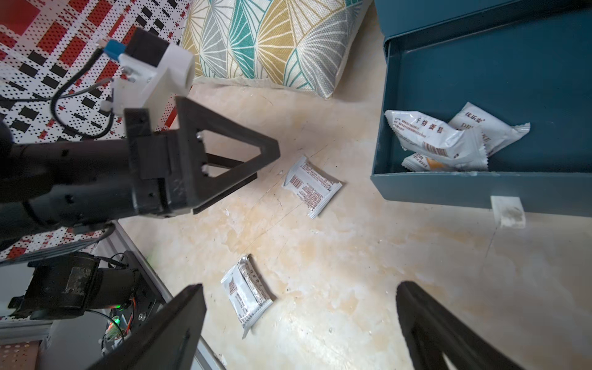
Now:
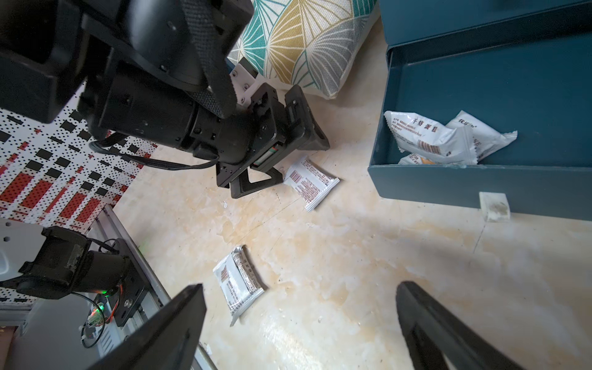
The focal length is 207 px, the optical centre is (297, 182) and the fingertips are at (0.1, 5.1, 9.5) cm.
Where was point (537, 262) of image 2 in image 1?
[554, 265]
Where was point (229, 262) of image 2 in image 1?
[236, 274]
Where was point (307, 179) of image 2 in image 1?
[308, 184]
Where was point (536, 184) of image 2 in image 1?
[554, 189]
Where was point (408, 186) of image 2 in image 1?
[414, 191]
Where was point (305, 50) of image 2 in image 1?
[295, 49]
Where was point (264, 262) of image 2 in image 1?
[271, 272]
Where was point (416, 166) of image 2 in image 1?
[423, 174]
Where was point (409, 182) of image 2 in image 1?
[416, 188]
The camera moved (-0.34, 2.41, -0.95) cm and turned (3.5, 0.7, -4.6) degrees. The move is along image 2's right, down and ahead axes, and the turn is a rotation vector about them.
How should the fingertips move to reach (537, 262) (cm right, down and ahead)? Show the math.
Same point in image 1: (554, 265)
Lens distortion: small
Without the rotation = (554, 265) rotated by (-3.5, -0.7, 4.6) degrees = (547, 299)
Parallax in y = 299 − 262 = 37 px
Pixels from centre = 299 − 182 = 117 px
Depth = (focal length × move down − pixels from centre × move ahead) ÷ parallax = (207 × 2.41 − 117 × (-0.95)) ÷ 37 = (498.87 − (-111.15)) ÷ 37 = 610.02 ÷ 37 = 16.5 cm
Right of the camera ≈ 19.2 cm
Down from the camera ≈ 6.0 cm
From the fingertips = (right, down, depth) − fingertips = (19.2, 6.0, 16.5) − (0.1, 5.1, 9.5) = (19.1, 0.9, 7.0) cm
Between the fingers? no
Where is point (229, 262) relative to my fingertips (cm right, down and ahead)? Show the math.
Same point in image 1: (236, 274)
Lens distortion: small
Without the rotation = (236, 274) rotated by (-3.5, -0.7, 4.6) degrees = (223, 284)
Parallax in y = 284 − 262 = 22 px
Pixels from centre = 284 − 182 = 102 px
Depth = (focal length × move down − pixels from centre × move ahead) ÷ parallax = (207 × 2.41 − 102 × (-0.95)) ÷ 22 = (498.87 − (-96.9)) ÷ 22 = 595.77 ÷ 22 = 27.1 cm
Right of the camera ≈ -8.9 cm
Down from the camera ≈ 9.8 cm
From the fingertips = (right, down, depth) − fingertips = (-8.9, 9.8, 27.1) − (0.1, 5.1, 9.5) = (-9.0, 4.7, 17.6) cm
Between the fingers? no
